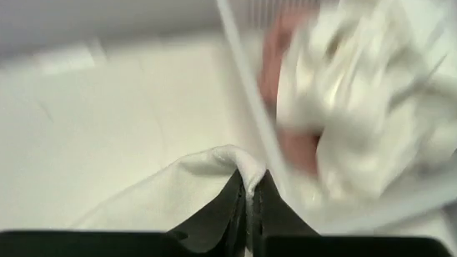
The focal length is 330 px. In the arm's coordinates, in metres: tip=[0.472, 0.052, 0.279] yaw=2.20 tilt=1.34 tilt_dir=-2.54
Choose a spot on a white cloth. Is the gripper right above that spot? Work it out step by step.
White cloth: at (379, 75)
Spot straight below the gripper: (236, 251)
Gap right in the image ≈ 0.126 m
Gap up in the image ≈ 0.144 m
Image right, in the arm's axes = (cos(yaw), sin(yaw)) = (cos(2.20), sin(2.20)) = (-0.589, 0.808)
Image up, in the arm's axes = (-sin(yaw), cos(yaw)) = (-0.808, -0.589)
Move = gap right × image right + gap up × image up = 0.126 × (-0.589, 0.808) + 0.144 × (-0.808, -0.589) = (-0.191, 0.017) m
New position = tip + move = (0.472, 0.052) + (-0.191, 0.017) = (0.281, 0.069) m
Length of the move = √((-0.191)² + 0.017²) = 0.192 m
Lined up (within 0.02 m)? 0.192 ≥ 0.02, so no
